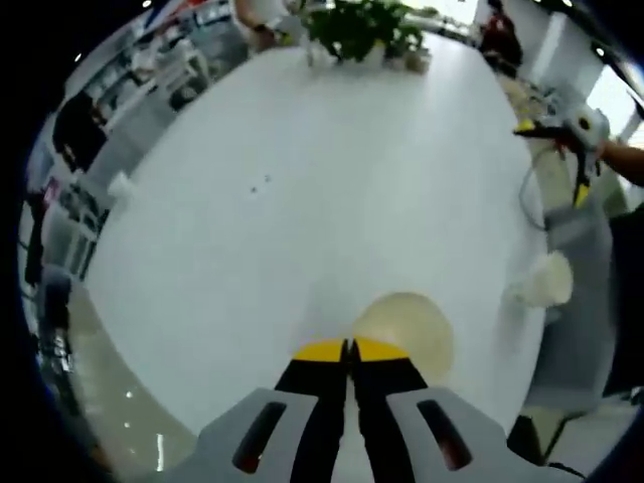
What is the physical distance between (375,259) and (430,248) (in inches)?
3.68

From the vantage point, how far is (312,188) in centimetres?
37.4

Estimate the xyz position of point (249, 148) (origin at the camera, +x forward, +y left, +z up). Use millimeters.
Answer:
(421, 221, 230)

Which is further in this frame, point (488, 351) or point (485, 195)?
point (485, 195)

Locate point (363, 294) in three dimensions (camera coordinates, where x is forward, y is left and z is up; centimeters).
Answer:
(30.9, -2.8, -6.8)

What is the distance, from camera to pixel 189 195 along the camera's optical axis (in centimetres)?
38.4

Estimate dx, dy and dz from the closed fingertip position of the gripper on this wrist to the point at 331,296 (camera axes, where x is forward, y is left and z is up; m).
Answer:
(0.185, 0.016, -0.021)

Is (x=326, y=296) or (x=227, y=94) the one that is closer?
(x=326, y=296)

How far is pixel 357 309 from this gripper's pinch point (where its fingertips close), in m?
0.18

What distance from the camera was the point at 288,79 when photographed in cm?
54.5

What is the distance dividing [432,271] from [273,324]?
0.851 feet

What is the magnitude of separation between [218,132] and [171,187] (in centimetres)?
20.1

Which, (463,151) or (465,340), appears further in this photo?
(463,151)

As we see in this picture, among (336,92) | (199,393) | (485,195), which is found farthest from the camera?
(336,92)

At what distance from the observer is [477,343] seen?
0.27 m

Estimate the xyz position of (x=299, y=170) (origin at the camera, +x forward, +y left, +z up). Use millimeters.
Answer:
(390, 87, 150)

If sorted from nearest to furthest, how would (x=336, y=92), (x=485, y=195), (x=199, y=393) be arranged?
(x=199, y=393) → (x=485, y=195) → (x=336, y=92)

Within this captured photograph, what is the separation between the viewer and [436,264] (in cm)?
32.1

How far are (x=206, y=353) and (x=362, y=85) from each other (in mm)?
773

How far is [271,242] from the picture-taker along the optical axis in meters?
0.34

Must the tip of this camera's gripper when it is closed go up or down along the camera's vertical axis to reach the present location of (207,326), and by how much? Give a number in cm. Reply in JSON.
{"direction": "down", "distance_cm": 8.3}

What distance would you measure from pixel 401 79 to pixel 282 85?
39.8 centimetres

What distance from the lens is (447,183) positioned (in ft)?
1.23

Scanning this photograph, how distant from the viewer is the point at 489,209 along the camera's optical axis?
1.164 ft

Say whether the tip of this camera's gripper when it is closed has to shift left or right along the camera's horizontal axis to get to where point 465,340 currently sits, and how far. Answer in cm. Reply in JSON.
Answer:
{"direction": "right", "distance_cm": 19.4}

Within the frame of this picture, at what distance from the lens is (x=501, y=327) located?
0.915ft

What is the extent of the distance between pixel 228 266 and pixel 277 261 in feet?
0.30
